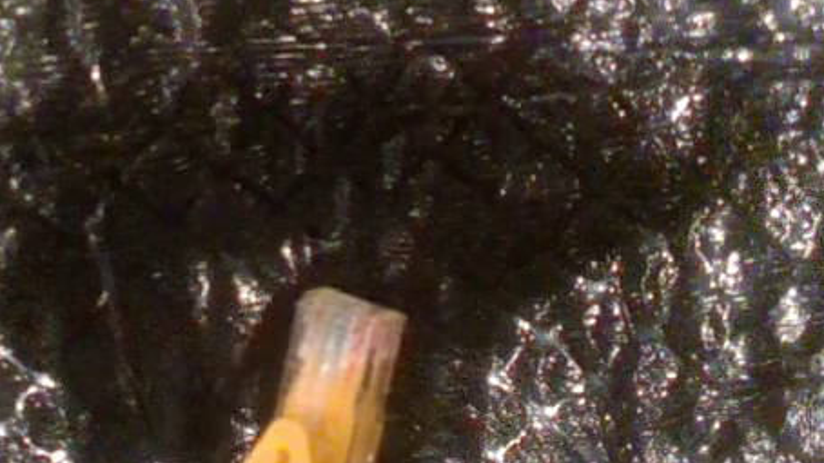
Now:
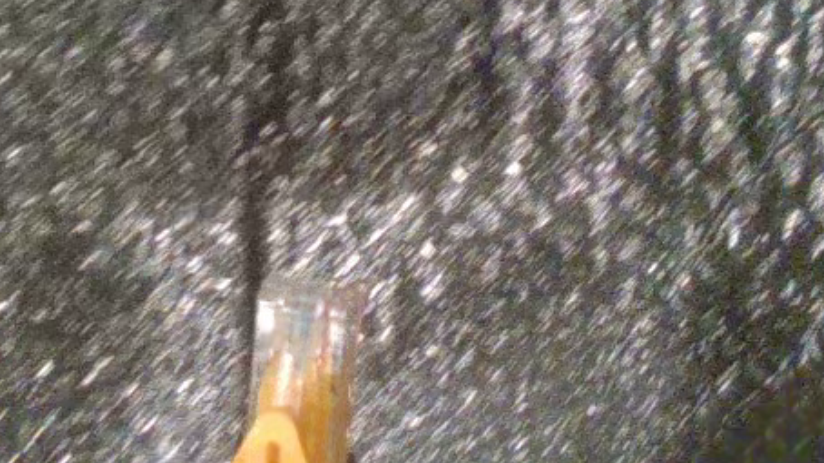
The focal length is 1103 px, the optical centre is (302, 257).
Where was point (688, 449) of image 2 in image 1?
out of view
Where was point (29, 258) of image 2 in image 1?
out of view
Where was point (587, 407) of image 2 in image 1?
out of view
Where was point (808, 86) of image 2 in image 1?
out of view
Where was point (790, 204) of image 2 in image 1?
out of view
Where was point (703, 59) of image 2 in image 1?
out of view
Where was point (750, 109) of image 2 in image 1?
out of view
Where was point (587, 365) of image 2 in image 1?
out of view
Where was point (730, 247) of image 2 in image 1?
out of view
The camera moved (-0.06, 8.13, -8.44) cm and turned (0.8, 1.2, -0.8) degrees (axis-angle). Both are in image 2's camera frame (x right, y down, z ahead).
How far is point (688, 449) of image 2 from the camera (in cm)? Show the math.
Match in image 1: out of view, so can't triangulate
Depth by eye ≈ 27.2 cm
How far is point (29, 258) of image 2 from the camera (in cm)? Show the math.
Match in image 1: out of view, so can't triangulate
Depth by eye ≈ 24.0 cm
